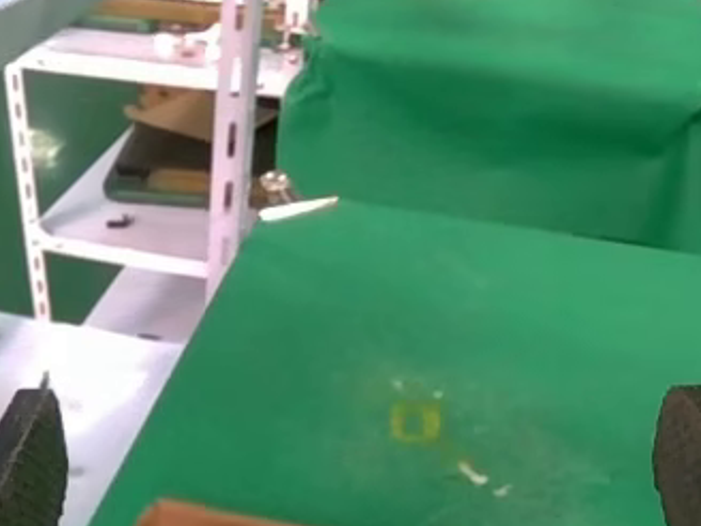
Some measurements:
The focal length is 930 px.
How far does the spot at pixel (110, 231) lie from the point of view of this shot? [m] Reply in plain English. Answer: The depth of the spot at pixel (110, 231) is 1.640 meters.
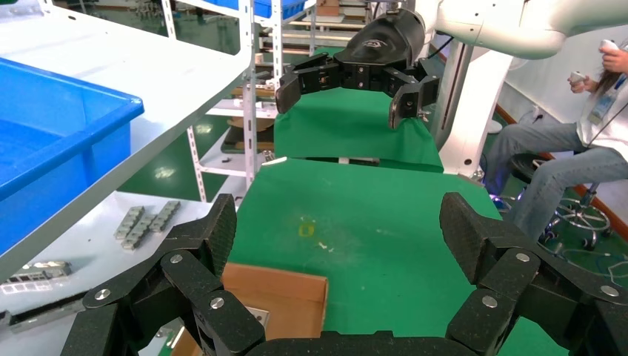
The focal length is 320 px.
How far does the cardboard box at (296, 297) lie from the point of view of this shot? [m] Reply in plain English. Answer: The depth of the cardboard box at (296, 297) is 0.528 meters.
